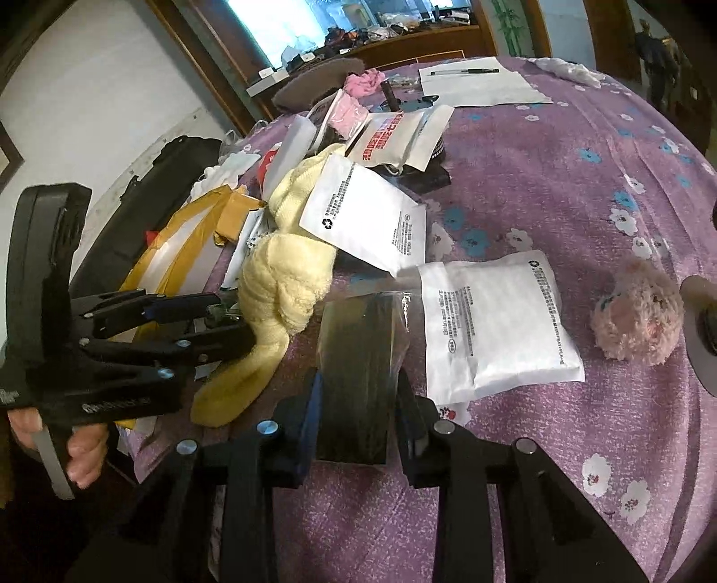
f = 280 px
what depth is the dark packet near <359, 377> at
Round it.
Estimated at 0.11 m.

I'd like the distance from the camera to the spot at pixel <533, 354>. Round it.
Around 0.10 m.

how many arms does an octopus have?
An octopus has eight arms.

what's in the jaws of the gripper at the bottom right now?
It's holding a dark rectangular packet with a clear plastic wrapper.

Looking at this photo, what's the depth of the white pouch near <498, 332>? Round it.
Around 0.11 m.

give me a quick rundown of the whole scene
A cluttered table with a purple floral cloth fills most of the view, with white packets, a knotted yellow cloth and other odds and ends piled toward the left. A black gripper comes in from the bottom, and a hand holds another black gripper device on the left. A window and a wooden surface with more clutter are in the background.

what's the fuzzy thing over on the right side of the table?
It's a fluffy, pale pinkish ball-shaped item.

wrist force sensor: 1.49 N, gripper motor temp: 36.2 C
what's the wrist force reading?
The wrist force sensor reads 1.49 N.

What's the distance from my viewpoint to the purple table near <560, 189>? Round it.
0.15 m from the camera.

